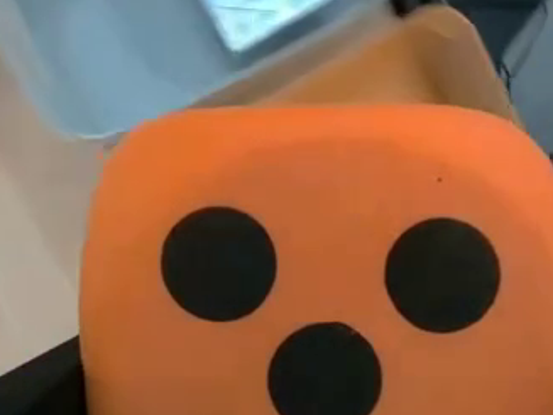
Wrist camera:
> Figure out if the end effector must move up or down in its own image frame to point at the die at (335, 278). Reply in plain English.
Up, toward the die at (335, 278).
